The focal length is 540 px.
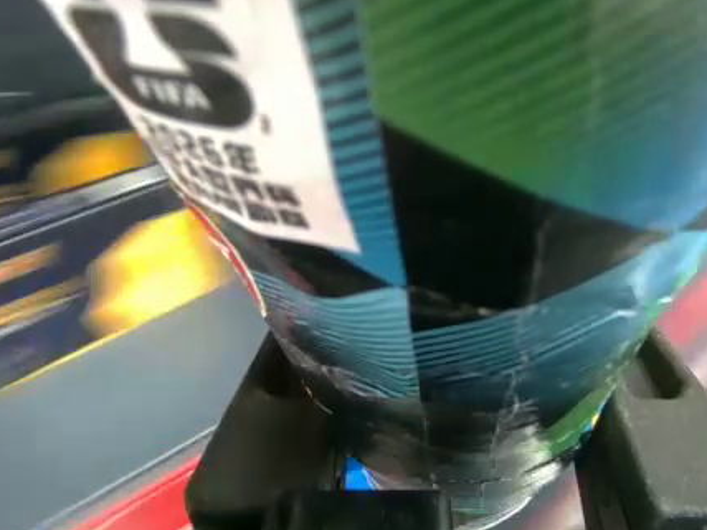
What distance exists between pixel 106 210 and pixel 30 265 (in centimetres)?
4.9

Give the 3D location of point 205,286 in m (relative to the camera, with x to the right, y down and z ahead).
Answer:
(-0.105, 0.015, 0.410)

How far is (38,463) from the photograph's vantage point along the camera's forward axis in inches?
12.50

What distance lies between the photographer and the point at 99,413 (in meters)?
0.339

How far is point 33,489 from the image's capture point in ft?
1.007

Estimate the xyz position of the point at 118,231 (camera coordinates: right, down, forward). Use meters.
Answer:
(-0.140, -0.020, 0.345)

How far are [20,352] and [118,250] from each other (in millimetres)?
82

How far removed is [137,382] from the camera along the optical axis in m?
0.355

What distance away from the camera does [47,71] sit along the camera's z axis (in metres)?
0.421

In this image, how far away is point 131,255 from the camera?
1.177ft

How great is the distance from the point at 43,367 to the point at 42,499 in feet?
0.294

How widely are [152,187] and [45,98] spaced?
0.151m

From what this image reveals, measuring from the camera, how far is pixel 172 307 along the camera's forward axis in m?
0.398

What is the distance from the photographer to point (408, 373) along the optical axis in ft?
0.198
